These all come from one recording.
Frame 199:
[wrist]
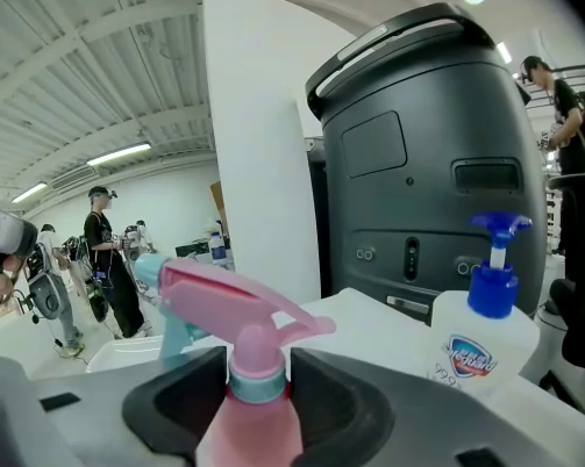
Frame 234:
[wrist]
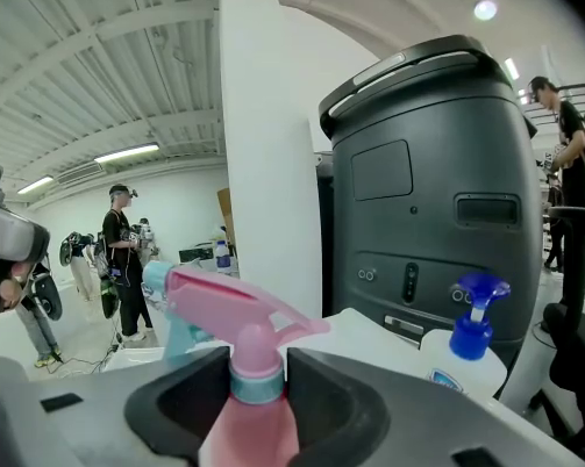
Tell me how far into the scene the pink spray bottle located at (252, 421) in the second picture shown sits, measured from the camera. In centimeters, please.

7.3 centimeters

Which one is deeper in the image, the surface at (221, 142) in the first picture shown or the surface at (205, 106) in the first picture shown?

The surface at (205, 106) in the first picture shown

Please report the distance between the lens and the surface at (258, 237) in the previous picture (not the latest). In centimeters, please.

44.5 centimeters

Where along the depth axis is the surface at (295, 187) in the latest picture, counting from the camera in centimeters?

49.0 centimeters

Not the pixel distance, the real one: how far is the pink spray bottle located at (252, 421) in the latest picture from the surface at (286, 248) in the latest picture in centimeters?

41.8 centimeters

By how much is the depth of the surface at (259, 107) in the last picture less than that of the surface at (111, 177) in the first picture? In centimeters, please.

204.6 centimeters

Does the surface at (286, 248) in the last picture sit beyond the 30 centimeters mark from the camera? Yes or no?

Yes

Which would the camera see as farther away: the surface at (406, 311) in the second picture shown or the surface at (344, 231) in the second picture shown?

The surface at (344, 231) in the second picture shown

